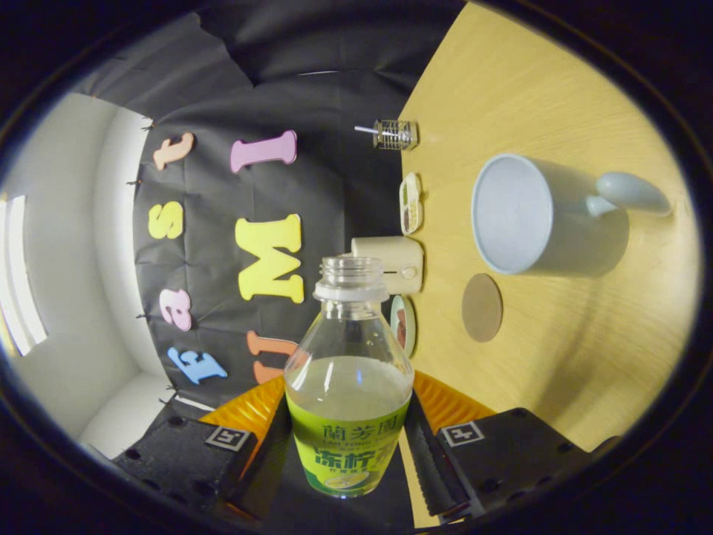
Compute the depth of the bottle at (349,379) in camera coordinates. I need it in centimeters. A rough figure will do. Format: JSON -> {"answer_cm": 9}
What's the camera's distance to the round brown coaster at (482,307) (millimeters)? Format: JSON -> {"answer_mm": 307}
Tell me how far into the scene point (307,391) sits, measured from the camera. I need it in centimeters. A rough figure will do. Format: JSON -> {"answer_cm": 9}
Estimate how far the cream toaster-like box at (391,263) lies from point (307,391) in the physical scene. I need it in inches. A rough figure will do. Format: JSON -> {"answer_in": 17}
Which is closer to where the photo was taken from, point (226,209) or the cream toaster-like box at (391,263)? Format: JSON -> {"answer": "cream toaster-like box at (391,263)"}
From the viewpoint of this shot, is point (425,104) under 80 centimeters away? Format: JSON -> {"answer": true}
